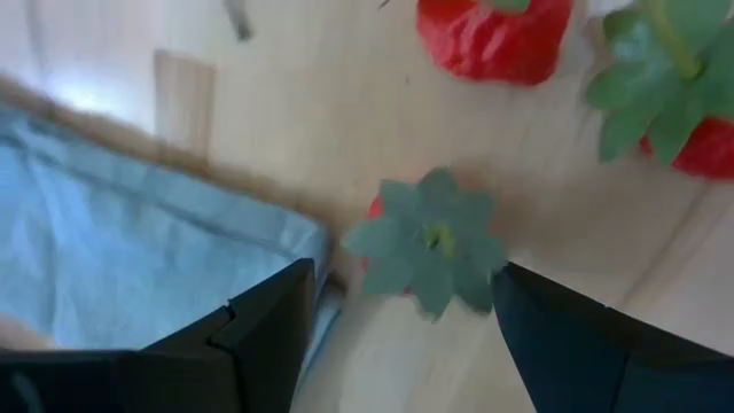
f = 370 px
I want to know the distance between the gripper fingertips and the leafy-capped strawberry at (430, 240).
20 mm
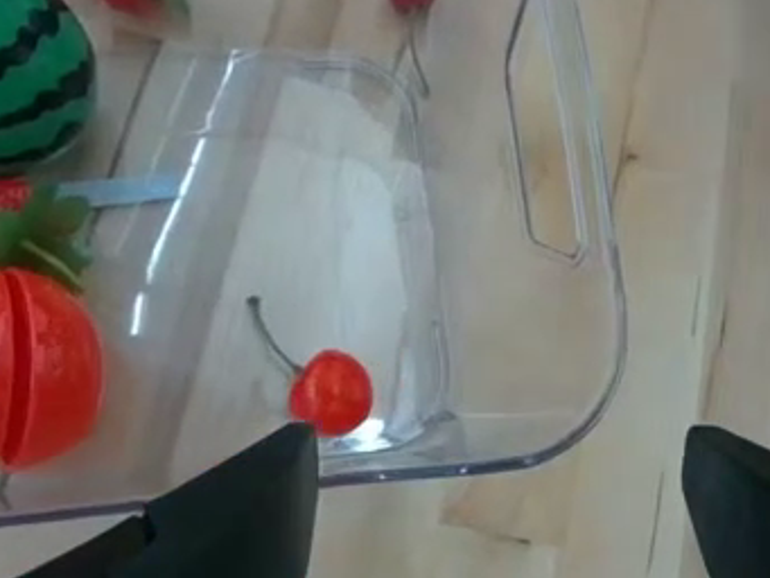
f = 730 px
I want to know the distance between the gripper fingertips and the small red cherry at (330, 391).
122 mm
